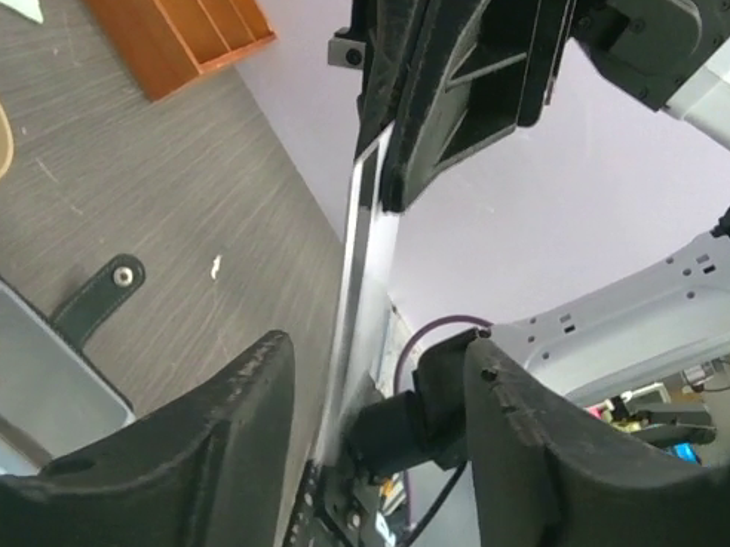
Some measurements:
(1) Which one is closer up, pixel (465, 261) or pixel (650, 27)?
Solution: That would be pixel (650, 27).
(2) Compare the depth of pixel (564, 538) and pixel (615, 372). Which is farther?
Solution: Pixel (615, 372) is deeper.
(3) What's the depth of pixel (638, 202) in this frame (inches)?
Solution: 29.6 inches.
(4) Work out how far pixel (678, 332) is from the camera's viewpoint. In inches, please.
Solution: Looks like 17.4 inches.
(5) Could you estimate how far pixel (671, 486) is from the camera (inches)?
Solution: Maybe 1.6 inches.
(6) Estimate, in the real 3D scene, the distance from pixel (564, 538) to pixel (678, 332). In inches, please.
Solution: ~16.8 inches
